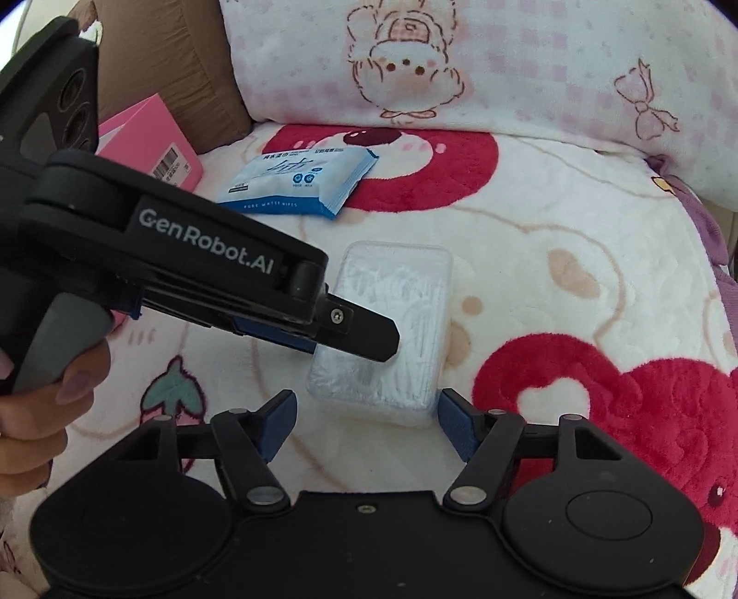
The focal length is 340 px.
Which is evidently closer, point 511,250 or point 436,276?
point 436,276

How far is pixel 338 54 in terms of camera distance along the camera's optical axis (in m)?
0.236

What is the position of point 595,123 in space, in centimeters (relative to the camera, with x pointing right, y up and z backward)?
(19.7, 16.8, -20.9)

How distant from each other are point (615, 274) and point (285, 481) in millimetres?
218

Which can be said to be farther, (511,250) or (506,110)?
(506,110)

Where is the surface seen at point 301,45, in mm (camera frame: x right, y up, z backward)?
(-58, 247, -233)

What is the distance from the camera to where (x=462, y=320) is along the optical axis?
179mm

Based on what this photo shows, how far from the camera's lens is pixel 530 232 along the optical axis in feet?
0.639

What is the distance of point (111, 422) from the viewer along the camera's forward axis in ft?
0.628

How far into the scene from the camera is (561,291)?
171 mm

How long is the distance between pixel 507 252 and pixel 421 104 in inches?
6.58

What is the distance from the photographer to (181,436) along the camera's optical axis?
8.1 centimetres

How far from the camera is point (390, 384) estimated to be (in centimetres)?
13.2

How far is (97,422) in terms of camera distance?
19.4cm

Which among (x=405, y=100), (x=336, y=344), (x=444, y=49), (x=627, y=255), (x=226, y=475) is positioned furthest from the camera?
(x=405, y=100)

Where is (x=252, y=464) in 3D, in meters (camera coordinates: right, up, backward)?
(-0.024, -0.031, -0.066)

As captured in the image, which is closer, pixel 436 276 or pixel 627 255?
pixel 436 276

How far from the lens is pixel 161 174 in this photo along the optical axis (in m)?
0.258

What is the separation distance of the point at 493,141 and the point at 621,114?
125 millimetres

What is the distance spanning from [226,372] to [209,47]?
13.60 inches

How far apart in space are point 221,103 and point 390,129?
0.197 m

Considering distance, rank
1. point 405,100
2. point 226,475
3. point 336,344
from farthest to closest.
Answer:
1. point 405,100
2. point 336,344
3. point 226,475

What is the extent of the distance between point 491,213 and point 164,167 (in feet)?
0.937
